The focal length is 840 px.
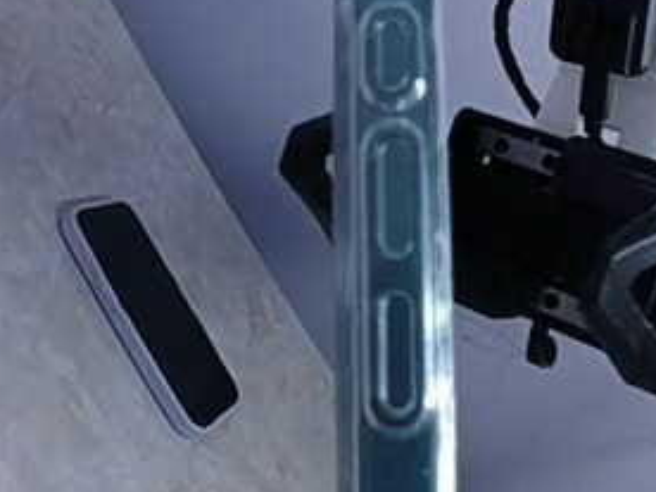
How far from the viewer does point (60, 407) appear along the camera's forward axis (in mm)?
397

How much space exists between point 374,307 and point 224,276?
568mm

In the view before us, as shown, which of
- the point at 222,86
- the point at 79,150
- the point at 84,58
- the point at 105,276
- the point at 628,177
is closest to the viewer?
the point at 628,177

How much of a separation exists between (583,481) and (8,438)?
57.7 centimetres

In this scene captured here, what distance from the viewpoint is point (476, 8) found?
0.709m

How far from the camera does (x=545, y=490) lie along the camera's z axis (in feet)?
2.534

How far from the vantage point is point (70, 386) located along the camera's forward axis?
0.412 m

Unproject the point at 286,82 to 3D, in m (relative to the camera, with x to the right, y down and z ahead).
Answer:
(-0.039, -0.151, 0.766)

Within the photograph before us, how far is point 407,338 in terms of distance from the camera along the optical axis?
6.8 cm

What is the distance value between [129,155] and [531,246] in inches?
15.25

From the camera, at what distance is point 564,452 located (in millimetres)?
760

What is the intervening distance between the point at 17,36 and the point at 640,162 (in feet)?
1.416

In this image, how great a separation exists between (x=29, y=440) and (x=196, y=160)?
0.369 m

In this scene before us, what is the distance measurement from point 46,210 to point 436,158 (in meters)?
0.439

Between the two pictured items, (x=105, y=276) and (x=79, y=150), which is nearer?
(x=105, y=276)

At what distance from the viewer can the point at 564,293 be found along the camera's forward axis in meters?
0.276

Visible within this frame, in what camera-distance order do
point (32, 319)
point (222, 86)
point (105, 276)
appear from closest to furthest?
point (32, 319)
point (105, 276)
point (222, 86)

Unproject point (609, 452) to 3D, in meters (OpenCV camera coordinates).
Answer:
(0.262, 0.198, 0.748)

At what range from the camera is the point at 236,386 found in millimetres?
533

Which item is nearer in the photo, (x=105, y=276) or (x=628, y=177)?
(x=628, y=177)

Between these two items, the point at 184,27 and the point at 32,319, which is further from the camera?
the point at 184,27

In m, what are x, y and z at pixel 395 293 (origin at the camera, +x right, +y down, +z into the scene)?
(0.005, 0.004, 0.068)

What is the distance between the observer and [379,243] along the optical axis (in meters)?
0.069
